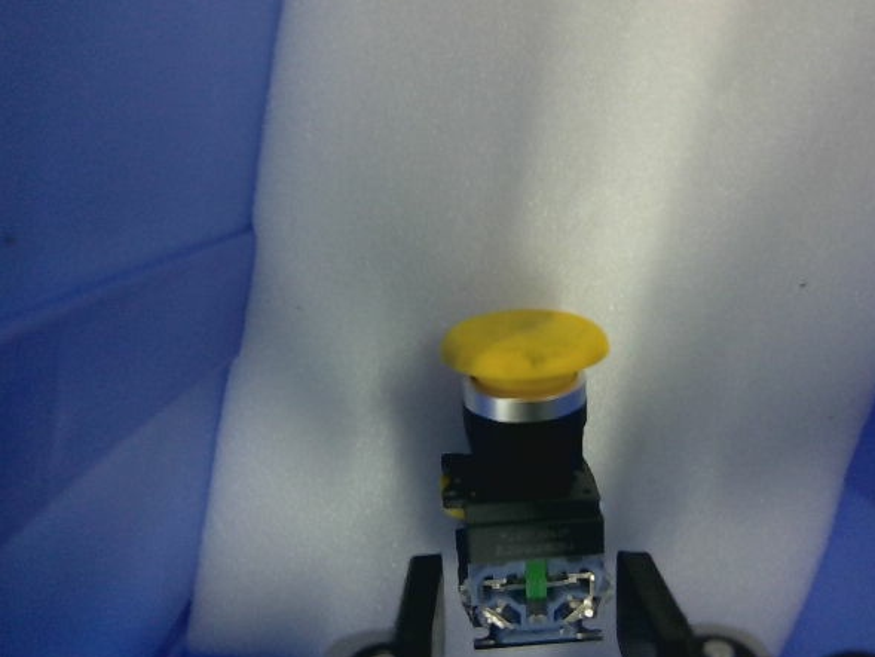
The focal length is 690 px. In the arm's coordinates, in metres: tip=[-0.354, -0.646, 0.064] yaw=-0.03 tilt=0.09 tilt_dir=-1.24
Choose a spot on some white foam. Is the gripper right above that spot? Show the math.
White foam: pixel (707, 173)
Spot straight below the gripper: (528, 587)
Gap right in the picture ~ 0.048 m
Gap up in the picture ~ 0.095 m
Picture right, in the arm's axes = (cos(yaw), sin(yaw)) = (cos(-0.03), sin(-0.03)) = (1.000, -0.030)
Picture up, in the arm's axes = (-sin(yaw), cos(yaw)) = (0.030, 1.000)
Move = gap right * picture right + gap up * picture up = 0.048 * (1.000, -0.030) + 0.095 * (0.030, 1.000) = (0.051, 0.094) m
New position = tip + move = (-0.354, -0.646) + (0.051, 0.094) = (-0.303, -0.552) m
Length of the move = sqrt(0.051**2 + 0.094**2) = 0.107 m
Lined up (within 0.02 m)? 0.107 >= 0.02, so no
